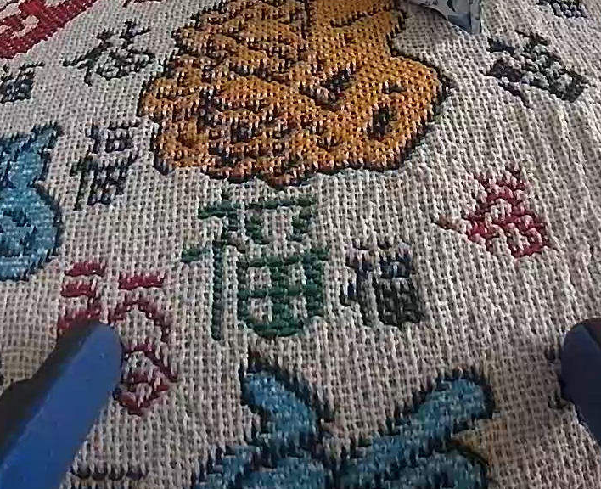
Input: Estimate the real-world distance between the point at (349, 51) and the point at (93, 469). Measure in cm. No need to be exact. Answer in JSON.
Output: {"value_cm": 14}
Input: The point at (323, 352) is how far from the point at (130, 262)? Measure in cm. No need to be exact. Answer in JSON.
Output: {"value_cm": 5}
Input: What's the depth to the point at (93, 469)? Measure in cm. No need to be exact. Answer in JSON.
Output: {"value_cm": 10}
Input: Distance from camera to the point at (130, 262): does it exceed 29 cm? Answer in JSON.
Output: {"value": false}
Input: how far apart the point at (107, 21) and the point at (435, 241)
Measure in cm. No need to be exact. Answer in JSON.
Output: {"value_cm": 14}
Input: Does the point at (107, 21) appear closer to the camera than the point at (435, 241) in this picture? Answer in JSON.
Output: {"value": false}
